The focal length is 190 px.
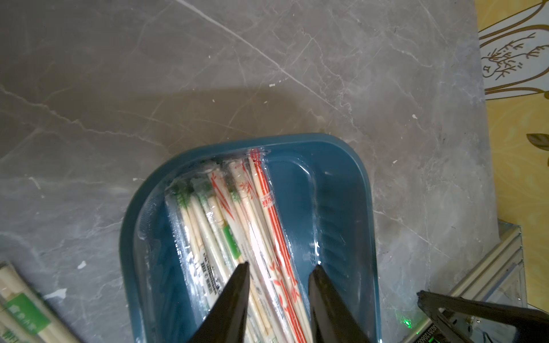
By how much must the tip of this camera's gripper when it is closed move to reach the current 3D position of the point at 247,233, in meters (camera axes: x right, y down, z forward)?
(-0.022, -0.001, 0.055)

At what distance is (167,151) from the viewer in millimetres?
155

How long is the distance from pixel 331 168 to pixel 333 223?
0.170 feet

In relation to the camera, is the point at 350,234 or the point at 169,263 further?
the point at 350,234

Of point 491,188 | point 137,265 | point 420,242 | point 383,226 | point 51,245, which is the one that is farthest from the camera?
point 491,188

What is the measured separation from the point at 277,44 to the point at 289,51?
0.01 meters

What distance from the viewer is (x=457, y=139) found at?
0.30 m

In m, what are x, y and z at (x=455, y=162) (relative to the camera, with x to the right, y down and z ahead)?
(0.279, -0.006, 0.297)

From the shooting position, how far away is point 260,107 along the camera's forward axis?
18.1 centimetres

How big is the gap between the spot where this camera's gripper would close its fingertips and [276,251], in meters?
0.07

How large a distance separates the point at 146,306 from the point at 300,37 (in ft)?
0.76

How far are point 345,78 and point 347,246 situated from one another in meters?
0.17

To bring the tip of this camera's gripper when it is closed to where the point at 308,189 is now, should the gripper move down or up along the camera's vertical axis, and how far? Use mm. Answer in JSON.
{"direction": "up", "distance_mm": 29}

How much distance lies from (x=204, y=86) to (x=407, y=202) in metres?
0.28

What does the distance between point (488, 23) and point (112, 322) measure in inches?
24.88

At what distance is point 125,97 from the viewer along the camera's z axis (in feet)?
0.47

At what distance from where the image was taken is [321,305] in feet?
0.23

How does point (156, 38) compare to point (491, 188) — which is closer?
point (156, 38)

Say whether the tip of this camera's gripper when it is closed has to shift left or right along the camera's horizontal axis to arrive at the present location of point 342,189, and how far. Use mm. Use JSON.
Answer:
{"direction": "right", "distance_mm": 58}

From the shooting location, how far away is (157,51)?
0.15 meters

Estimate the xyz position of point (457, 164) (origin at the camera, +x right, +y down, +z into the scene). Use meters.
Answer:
(0.287, -0.003, 0.300)

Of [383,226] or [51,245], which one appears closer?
[51,245]

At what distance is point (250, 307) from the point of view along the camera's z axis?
0.502 ft

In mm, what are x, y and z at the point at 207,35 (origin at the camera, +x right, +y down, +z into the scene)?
(-57, -104, 161)

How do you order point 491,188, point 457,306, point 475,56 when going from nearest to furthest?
point 457,306
point 475,56
point 491,188

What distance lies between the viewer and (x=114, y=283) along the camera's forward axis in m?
0.15

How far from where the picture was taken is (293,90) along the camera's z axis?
0.631 ft
